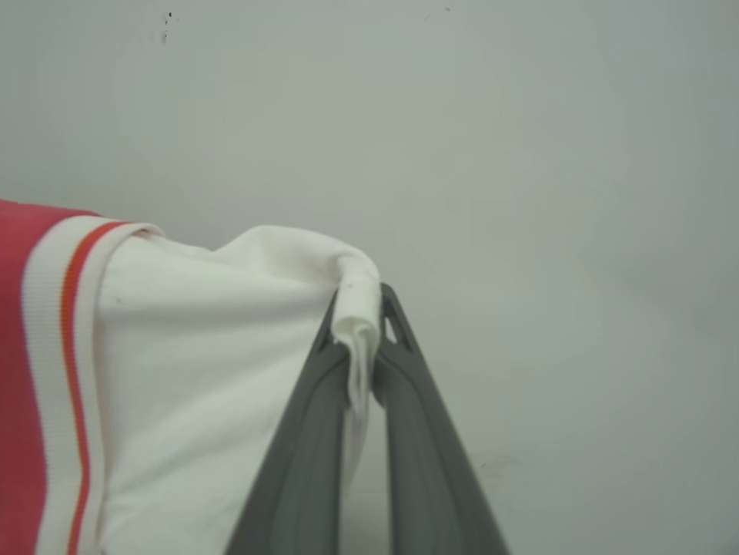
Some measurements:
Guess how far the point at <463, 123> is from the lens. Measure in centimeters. 43.1 cm
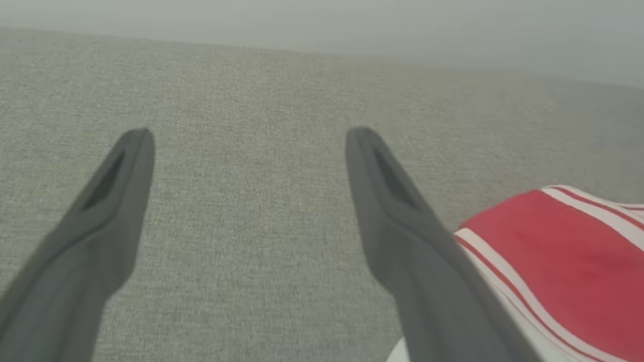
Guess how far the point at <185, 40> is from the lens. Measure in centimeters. 59.4 cm
